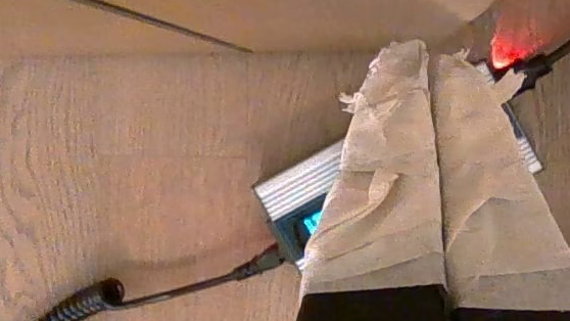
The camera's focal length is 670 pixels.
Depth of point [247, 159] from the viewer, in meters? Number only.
0.603
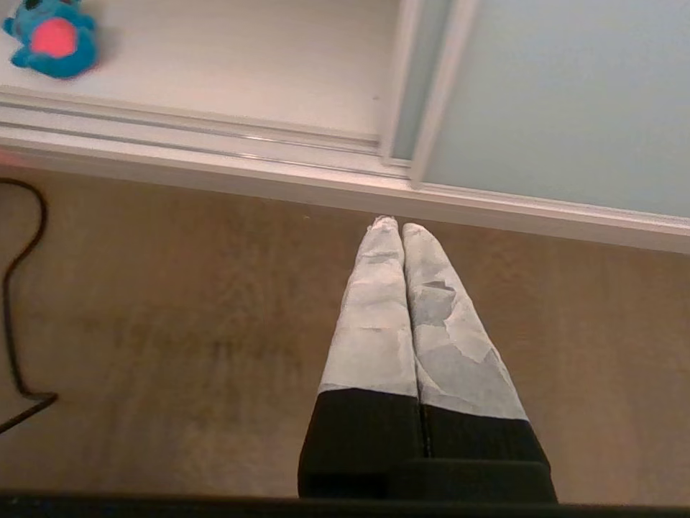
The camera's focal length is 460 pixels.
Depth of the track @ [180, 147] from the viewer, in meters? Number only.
0.775
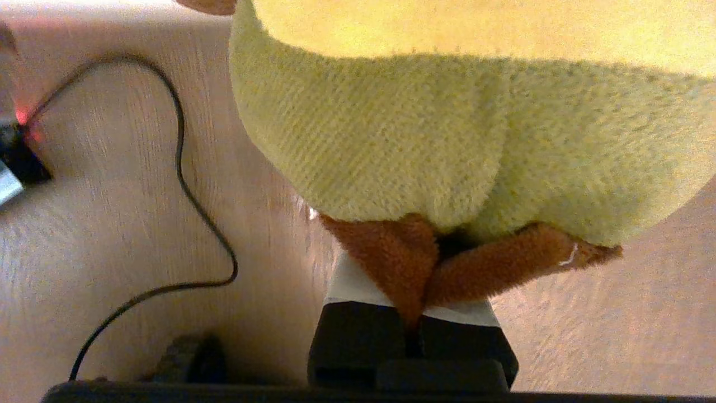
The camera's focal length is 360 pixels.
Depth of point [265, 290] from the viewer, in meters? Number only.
0.619
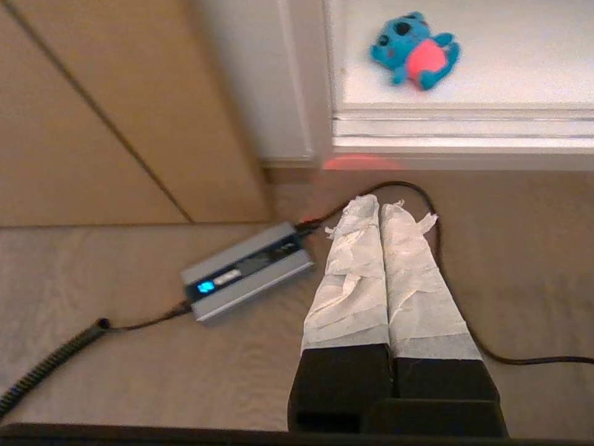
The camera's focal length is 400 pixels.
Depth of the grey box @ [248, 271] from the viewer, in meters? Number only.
0.714
